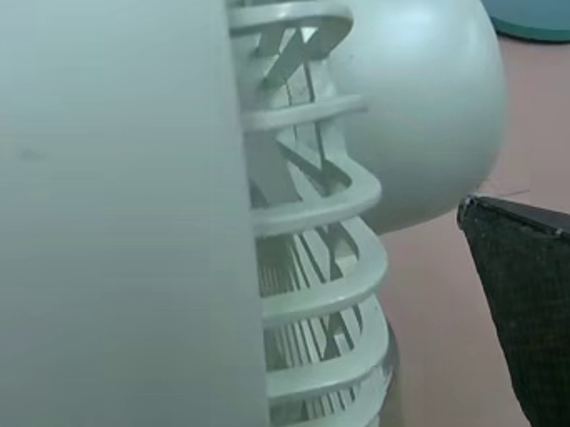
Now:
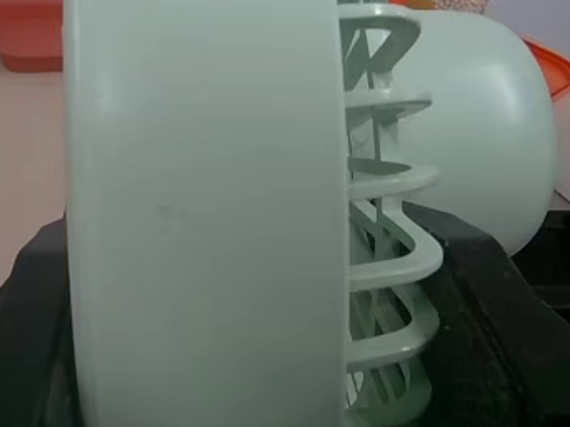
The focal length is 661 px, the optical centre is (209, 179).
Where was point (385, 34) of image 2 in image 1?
on the gripper
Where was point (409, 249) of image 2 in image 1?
on the gripper
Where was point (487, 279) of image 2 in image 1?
on the gripper
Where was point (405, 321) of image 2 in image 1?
on the gripper
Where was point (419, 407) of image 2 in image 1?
on the gripper
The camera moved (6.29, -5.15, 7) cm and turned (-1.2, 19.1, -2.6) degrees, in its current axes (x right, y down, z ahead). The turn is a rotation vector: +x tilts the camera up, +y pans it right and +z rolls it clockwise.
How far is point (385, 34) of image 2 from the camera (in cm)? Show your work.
Same point in image 1: it moves with the camera, so can't triangulate
Depth ≈ 7.9 cm
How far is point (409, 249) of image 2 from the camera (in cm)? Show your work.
Same point in image 1: it moves with the camera, so can't triangulate
Depth ≈ 7.2 cm
